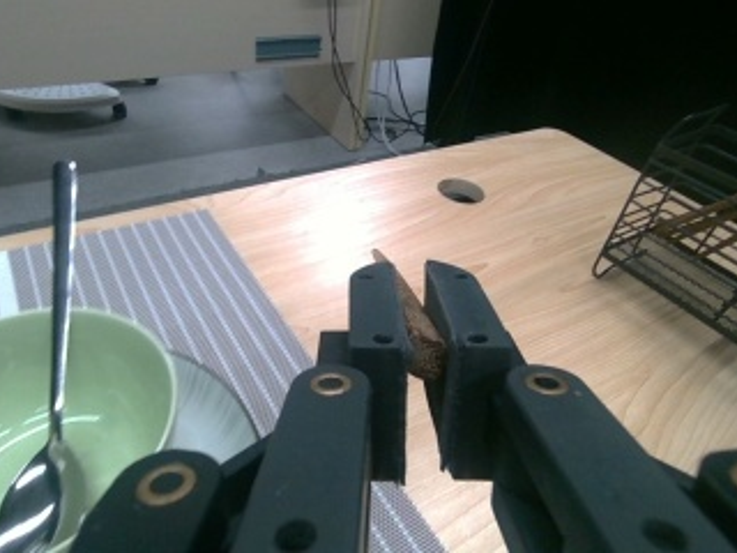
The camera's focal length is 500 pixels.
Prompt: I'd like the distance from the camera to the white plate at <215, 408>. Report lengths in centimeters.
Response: 26 centimeters

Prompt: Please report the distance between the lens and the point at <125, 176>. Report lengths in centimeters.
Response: 152 centimeters

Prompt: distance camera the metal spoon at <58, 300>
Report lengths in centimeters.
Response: 23 centimeters

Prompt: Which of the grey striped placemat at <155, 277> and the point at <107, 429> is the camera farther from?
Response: the grey striped placemat at <155, 277>

